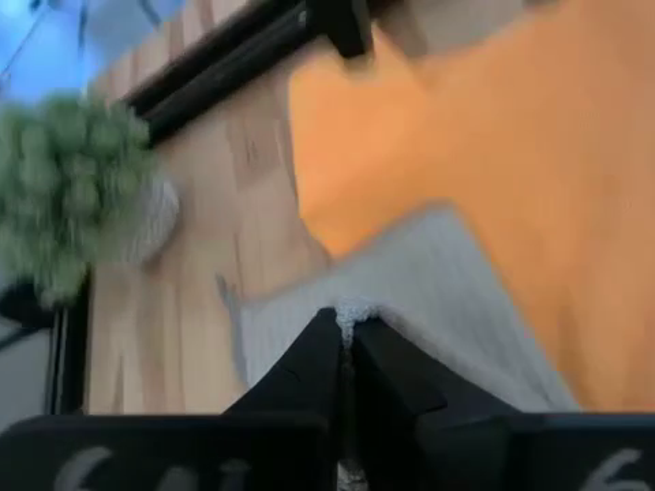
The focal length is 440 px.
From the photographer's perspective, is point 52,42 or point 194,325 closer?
point 194,325

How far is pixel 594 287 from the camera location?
215 millimetres

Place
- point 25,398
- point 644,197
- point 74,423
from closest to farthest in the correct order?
point 74,423 → point 644,197 → point 25,398

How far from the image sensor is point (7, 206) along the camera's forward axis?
0.920 feet

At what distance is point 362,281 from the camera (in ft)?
0.90

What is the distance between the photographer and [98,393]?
349 millimetres

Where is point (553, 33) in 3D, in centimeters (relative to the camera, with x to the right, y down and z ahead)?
(13.3, -12.6, 27.0)

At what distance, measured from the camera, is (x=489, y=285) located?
237 millimetres

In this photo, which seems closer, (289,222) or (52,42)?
(289,222)

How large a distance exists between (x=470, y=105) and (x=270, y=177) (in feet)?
0.49

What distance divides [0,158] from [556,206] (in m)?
0.34

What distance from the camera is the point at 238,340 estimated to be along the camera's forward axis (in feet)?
0.99

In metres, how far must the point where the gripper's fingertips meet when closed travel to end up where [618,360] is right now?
0.16

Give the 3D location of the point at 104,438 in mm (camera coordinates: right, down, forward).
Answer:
(-18, 15, 34)

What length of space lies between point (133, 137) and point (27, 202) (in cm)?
8.4

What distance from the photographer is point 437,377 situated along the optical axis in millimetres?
69

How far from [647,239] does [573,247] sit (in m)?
0.03

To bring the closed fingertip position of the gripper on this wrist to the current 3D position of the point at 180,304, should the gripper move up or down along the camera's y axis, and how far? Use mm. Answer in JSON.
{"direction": "down", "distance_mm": 26}

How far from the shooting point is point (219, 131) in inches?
15.51

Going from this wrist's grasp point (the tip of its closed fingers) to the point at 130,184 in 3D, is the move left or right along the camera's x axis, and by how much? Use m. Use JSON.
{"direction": "left", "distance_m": 0.140}

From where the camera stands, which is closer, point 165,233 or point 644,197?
point 644,197

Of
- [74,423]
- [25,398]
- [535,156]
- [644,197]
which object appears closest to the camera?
[74,423]

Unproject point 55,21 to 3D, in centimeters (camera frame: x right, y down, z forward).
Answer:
(-209.0, -172.5, 324.8)

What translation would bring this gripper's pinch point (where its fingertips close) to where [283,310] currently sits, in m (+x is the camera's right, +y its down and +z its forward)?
(-0.033, 0.023, 0.184)

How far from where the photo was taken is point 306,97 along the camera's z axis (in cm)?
34.8

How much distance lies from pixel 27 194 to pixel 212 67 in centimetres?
22.4

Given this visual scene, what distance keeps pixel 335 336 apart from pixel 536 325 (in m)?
0.17
